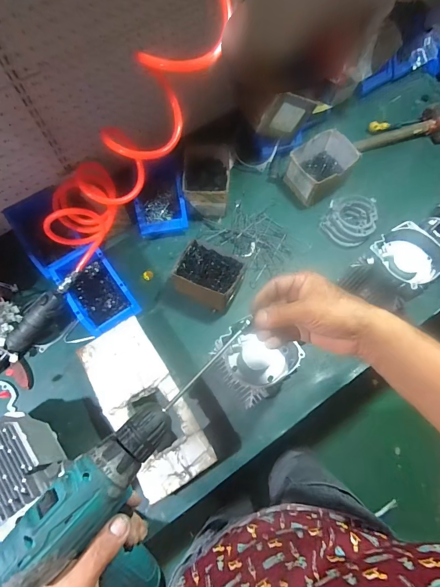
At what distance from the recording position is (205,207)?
0.832 m

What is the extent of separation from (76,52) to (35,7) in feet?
0.294

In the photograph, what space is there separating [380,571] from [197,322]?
1.919 feet

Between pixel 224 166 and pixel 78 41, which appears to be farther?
pixel 224 166

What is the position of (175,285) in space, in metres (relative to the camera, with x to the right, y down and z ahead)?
(-0.100, -0.018, 0.769)

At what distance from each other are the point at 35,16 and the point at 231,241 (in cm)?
54.0

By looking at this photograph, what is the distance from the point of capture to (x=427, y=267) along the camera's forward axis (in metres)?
0.633

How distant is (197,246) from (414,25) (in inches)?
33.85

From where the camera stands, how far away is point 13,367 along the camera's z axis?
733 millimetres

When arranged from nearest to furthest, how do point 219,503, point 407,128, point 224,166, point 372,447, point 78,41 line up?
1. point 78,41
2. point 224,166
3. point 407,128
4. point 219,503
5. point 372,447

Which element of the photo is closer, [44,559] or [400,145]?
[44,559]

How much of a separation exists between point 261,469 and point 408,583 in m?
0.983

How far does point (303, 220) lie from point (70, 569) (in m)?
0.786

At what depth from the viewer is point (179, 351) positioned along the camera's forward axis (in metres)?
0.770

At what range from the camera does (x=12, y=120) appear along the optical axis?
654 millimetres

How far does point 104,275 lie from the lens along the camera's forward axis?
786mm

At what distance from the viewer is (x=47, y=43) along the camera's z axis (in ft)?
1.915

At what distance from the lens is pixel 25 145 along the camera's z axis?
70.5cm

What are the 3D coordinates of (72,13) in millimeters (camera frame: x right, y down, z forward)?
(-245, -464, 567)

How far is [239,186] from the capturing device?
0.883m

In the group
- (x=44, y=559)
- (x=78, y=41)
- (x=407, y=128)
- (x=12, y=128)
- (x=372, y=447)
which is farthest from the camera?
(x=372, y=447)

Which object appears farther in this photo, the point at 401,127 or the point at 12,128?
the point at 401,127

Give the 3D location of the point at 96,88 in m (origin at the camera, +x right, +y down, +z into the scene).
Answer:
(-0.252, -0.420, 0.698)
